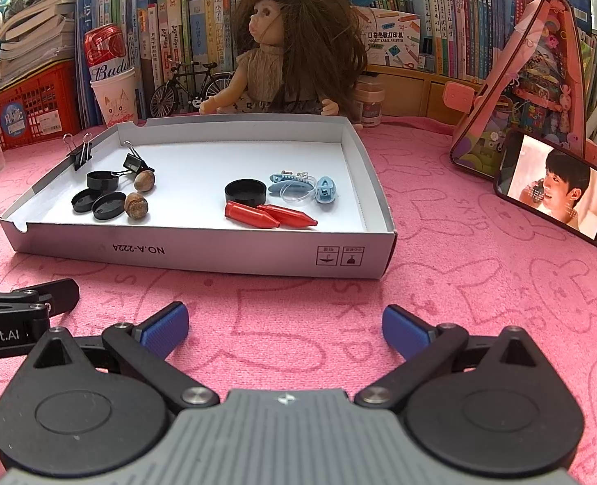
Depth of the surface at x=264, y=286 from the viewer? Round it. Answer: about 18 cm
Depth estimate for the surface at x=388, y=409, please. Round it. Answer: about 5 cm
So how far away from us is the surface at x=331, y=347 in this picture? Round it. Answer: about 15 cm
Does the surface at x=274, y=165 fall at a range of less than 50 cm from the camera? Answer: yes
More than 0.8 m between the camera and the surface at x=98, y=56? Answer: no
